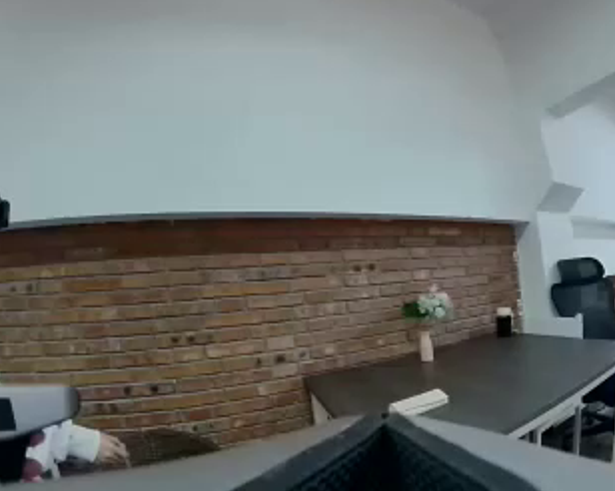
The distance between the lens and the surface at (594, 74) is 107.3 cm.
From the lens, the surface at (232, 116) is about 121.0 cm away.
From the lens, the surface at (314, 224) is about 134.9 cm away.
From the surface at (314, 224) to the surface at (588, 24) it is 198.6 cm.
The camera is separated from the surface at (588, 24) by 104.5 cm.
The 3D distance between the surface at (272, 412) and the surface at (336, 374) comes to 31.3 cm.
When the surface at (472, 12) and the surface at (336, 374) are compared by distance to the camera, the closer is the surface at (336, 374).
